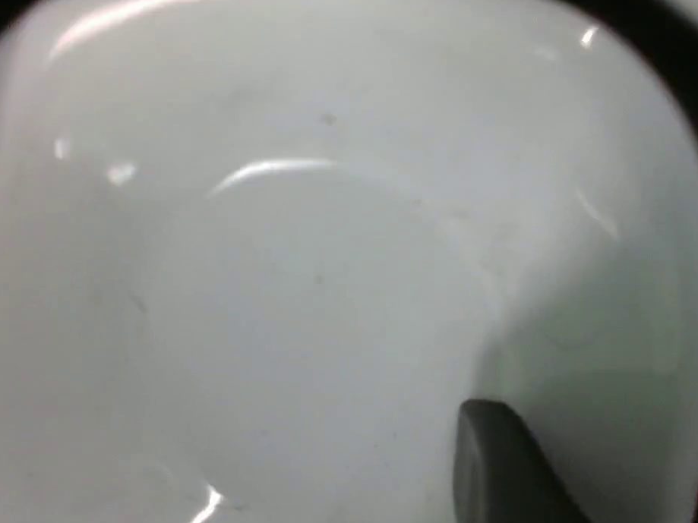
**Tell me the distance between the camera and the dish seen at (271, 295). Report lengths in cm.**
13.6cm

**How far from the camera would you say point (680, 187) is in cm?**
12.1cm

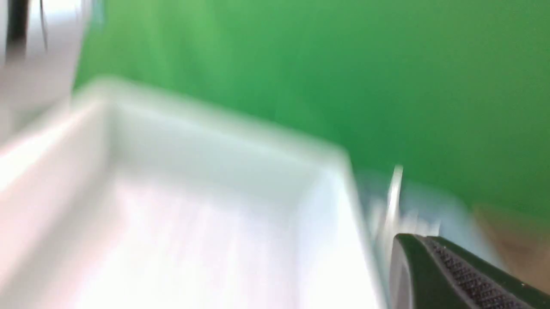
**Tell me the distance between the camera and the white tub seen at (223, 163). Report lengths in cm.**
62.1cm

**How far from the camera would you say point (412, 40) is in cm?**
56.0cm

